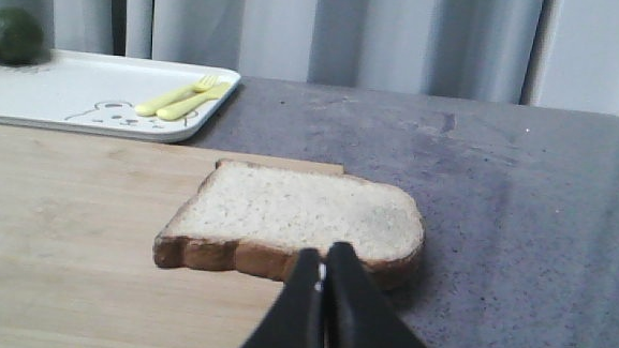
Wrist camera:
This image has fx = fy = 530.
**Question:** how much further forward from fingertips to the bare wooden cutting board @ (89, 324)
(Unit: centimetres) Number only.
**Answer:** 8.7

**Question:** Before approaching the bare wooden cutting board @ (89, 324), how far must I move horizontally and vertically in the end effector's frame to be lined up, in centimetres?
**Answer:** left 10.2, then down 8.3

